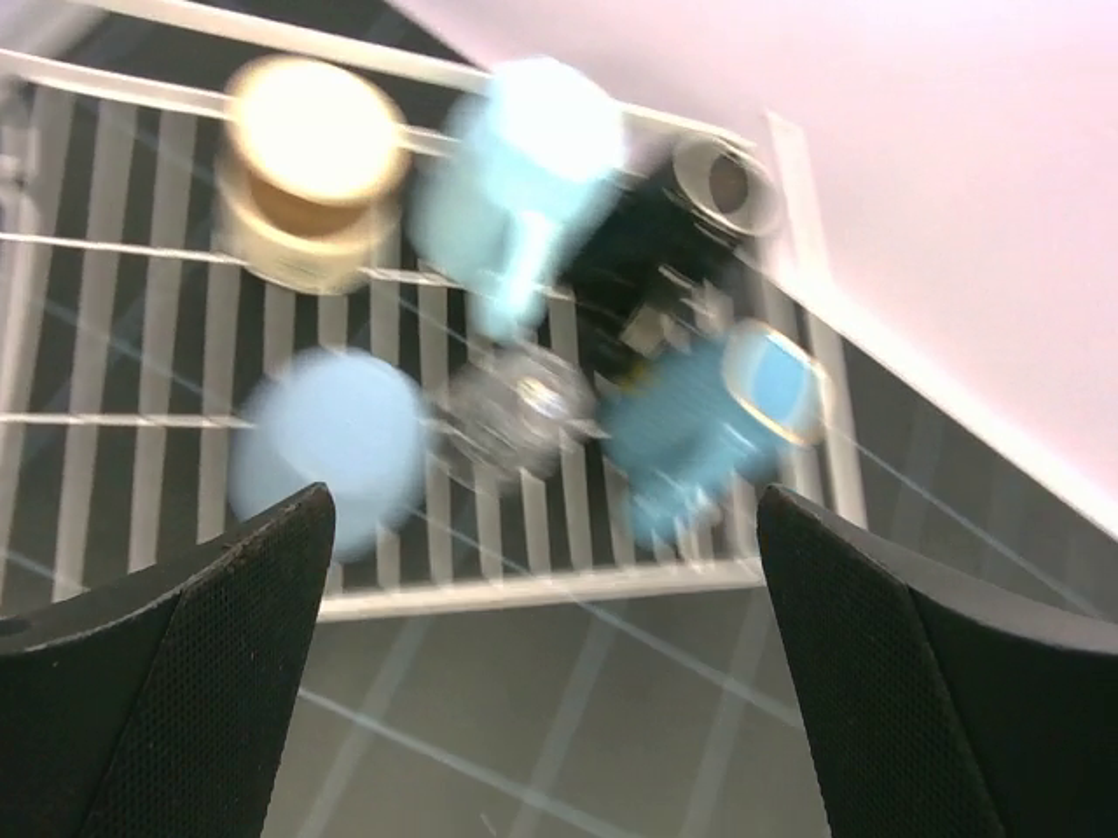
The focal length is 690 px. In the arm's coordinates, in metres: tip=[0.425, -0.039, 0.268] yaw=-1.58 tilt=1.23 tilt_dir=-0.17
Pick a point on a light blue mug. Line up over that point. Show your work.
Light blue mug: at (502, 208)
Going straight down, the gripper lands at: (356, 593)
Gap right in the image ≈ 0.030 m
Gap up in the image ≈ 0.165 m
Image right, in the arm's axes = (cos(yaw), sin(yaw)) = (cos(-1.58), sin(-1.58)) = (-0.009, -1.000)
Image up, in the arm's axes = (-sin(yaw), cos(yaw)) = (1.000, -0.009)
Move = gap right * image right + gap up * image up = 0.030 * (-0.009, -1.000) + 0.165 * (1.000, -0.009) = (0.165, -0.031) m
Target = tip + move = (0.425, -0.039) + (0.165, -0.031) = (0.590, -0.070) m
Distance to move = sqrt(0.165^2 + (-0.031)^2) = 0.168 m
Lined up already (within 0.02 m)? 0.168 >= 0.02, so no
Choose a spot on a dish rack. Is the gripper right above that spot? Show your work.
Dish rack: at (552, 542)
Going straight down, the gripper lands at: (356, 593)
Gap right in the image ≈ 0.115 m
Gap up in the image ≈ 0.034 m
Image right, in the arm's axes = (cos(yaw), sin(yaw)) = (cos(-1.58), sin(-1.58)) = (-0.009, -1.000)
Image up, in the arm's axes = (-sin(yaw), cos(yaw)) = (1.000, -0.009)
Move = gap right * image right + gap up * image up = 0.115 * (-0.009, -1.000) + 0.034 * (1.000, -0.009) = (0.033, -0.115) m
Target = tip + move = (0.425, -0.039) + (0.033, -0.115) = (0.458, -0.154) m
Distance to move = sqrt(0.033^2 + (-0.115)^2) = 0.120 m
Lined up (within 0.02 m)? 0.120 >= 0.02, so no
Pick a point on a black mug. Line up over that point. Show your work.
Black mug: at (673, 234)
Going straight down, the gripper lands at: (356, 593)
Gap right in the image ≈ 0.114 m
Gap up in the image ≈ 0.163 m
Image right, in the arm's axes = (cos(yaw), sin(yaw)) = (cos(-1.58), sin(-1.58)) = (-0.009, -1.000)
Image up, in the arm's axes = (-sin(yaw), cos(yaw)) = (1.000, -0.009)
Move = gap right * image right + gap up * image up = 0.114 * (-0.009, -1.000) + 0.163 * (1.000, -0.009) = (0.162, -0.115) m
Target = tip + move = (0.425, -0.039) + (0.162, -0.115) = (0.587, -0.154) m
Distance to move = sqrt(0.162^2 + (-0.115)^2) = 0.199 m
Lined up already (within 0.02 m)? 0.199 >= 0.02, so no
